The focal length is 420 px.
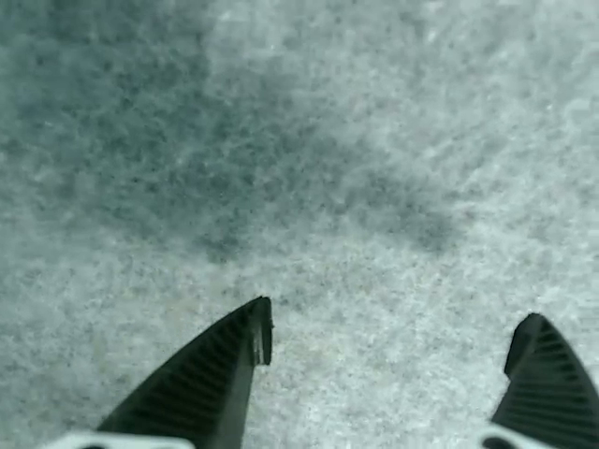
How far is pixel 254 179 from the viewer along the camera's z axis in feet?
0.423

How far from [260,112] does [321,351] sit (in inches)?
3.23

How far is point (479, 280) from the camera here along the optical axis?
5.52 inches

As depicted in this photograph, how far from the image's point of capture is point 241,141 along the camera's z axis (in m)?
0.126

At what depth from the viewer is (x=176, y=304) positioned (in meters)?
0.140

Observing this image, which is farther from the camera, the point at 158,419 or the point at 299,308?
the point at 299,308

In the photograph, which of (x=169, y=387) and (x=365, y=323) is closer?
(x=169, y=387)

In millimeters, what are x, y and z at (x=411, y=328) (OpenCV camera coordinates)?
(35, 36, 145)

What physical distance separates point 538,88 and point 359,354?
10.1 cm

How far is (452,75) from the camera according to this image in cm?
12.1

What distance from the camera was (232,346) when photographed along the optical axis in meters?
0.100

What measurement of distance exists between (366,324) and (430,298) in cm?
2.3

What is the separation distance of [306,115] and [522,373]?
0.281 feet

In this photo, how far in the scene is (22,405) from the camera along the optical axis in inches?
5.89

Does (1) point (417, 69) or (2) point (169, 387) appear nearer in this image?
(2) point (169, 387)

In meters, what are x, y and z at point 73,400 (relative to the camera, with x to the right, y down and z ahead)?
(-0.084, 0.062, 0.149)

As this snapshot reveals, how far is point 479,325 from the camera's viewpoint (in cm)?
14.5

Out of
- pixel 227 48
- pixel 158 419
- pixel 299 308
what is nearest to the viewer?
pixel 158 419

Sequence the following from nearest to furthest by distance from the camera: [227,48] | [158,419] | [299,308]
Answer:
[158,419]
[227,48]
[299,308]

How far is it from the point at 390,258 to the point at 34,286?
0.116 meters

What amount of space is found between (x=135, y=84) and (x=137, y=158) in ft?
0.069

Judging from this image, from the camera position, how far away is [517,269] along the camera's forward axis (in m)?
0.139

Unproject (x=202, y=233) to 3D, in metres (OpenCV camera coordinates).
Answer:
(-0.034, 0.003, 0.134)
